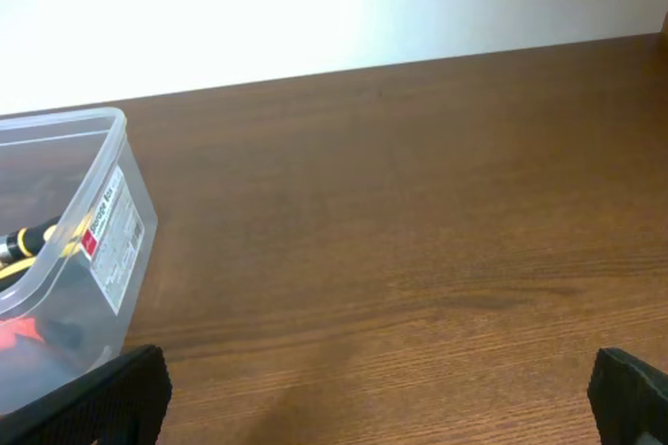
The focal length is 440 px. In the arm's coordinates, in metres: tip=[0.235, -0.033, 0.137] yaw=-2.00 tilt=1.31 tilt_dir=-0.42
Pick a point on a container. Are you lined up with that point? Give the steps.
Container: at (41, 167)
Spot straight below the gripper: below the picture
Offset right in the picture ≈ -0.264 m
Offset up in the picture ≈ 0.223 m
Picture right, in the arm's axes = (cos(yaw), sin(yaw)) = (cos(-2.00), sin(-2.00)) = (-0.416, -0.909)
Picture up, in the arm's axes = (-sin(yaw), cos(yaw)) = (0.909, -0.416)
Move = offset right * picture right + offset up * picture up = -0.264 * (-0.416, -0.909) + 0.223 * (0.909, -0.416) = (0.313, 0.147) m
Target = tip + move = (0.235, -0.033) + (0.313, 0.147) = (0.548, 0.114) m
Length of the move = sqrt(0.313^2 + 0.147^2) = 0.346 m
Lined up (within 0.02 m)? 0.346 >= 0.02, so no
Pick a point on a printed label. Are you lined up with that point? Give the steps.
Printed label: at (114, 235)
Spot straight below the gripper: below the picture
Offset right in the picture ≈ -0.171 m
Offset up in the picture ≈ 0.148 m
Picture right, in the arm's axes = (cos(yaw), sin(yaw)) = (cos(-2.00), sin(-2.00)) = (-0.416, -0.909)
Picture up, in the arm's axes = (-sin(yaw), cos(yaw)) = (0.909, -0.416)
Move = offset right * picture right + offset up * picture up = -0.171 * (-0.416, -0.909) + 0.148 * (0.909, -0.416) = (0.206, 0.094) m
Target = tip + move = (0.235, -0.033) + (0.206, 0.094) = (0.441, 0.061) m
Length of the move = sqrt(0.206^2 + 0.094^2) = 0.226 m
Lined up (within 0.02 m)? 0.226 >= 0.02, so no
